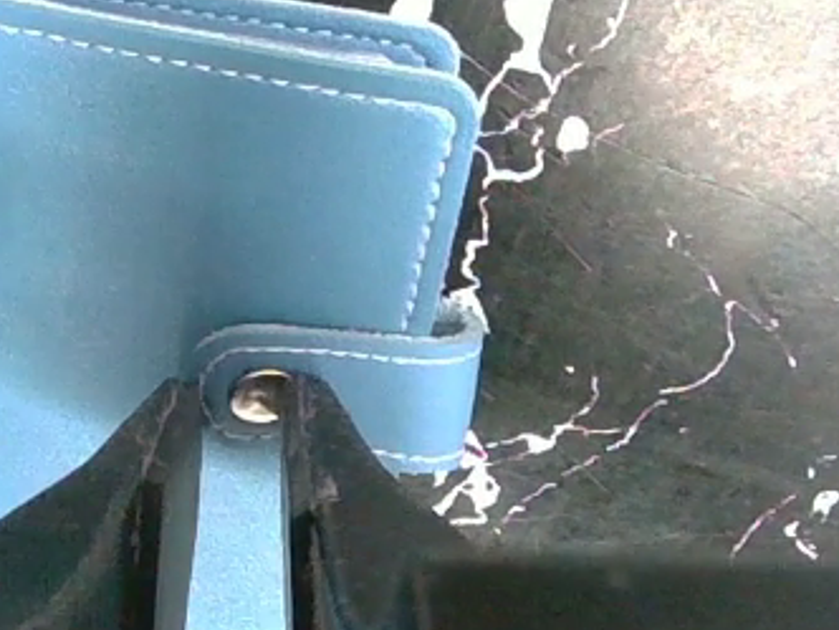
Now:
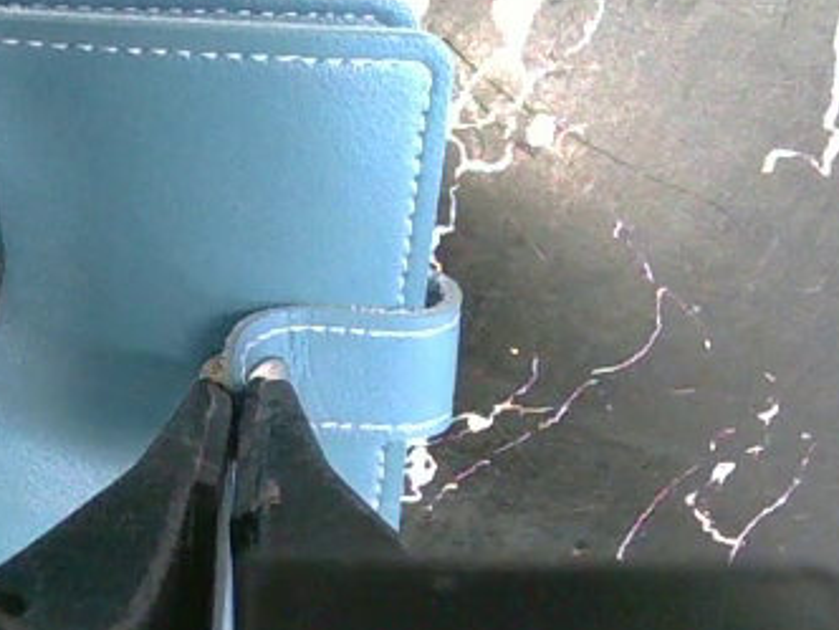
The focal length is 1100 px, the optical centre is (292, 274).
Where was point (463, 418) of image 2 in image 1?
[521, 440]
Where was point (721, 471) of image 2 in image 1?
[824, 501]
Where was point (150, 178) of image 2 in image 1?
[144, 204]
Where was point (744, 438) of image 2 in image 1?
out of view
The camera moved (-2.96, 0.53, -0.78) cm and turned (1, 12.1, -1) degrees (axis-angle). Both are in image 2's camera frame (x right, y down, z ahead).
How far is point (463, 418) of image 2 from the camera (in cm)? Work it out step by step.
Match in image 1: (521, 440)
Lens distortion: small
Corrected for the turn = (521, 440) rotated by (-1, -12.1, 1) degrees = (283, 458)
Parallax in x = 283 - 463 = -180 px
Pixels from centre = 283 - 292 = -9 px
Depth = (focal length * move right - pixels from centre * move ahead) / parallax = (1100 * (-2.96) - (-9) * (-0.78)) / (-180) = (-3256 - 7.02) / (-180) = -3263.02 / (-180) = 18.1 cm
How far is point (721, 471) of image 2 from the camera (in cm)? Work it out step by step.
Match in image 1: (824, 501)
Lens distortion: small
Corrected for the turn = (824, 501) rotated by (-1, -12.1, 1) degrees = (558, 510)
Parallax in x = 558 - 721 = -163 px
Pixels from centre = 558 - 292 = 266 px
Depth = (focal length * move right - pixels from centre * move ahead) / parallax = (1100 * (-2.96) - 266 * (-0.78)) / (-163) = (-3256 - (-207.48)) / (-163) = -3048.52 / (-163) = 18.7 cm
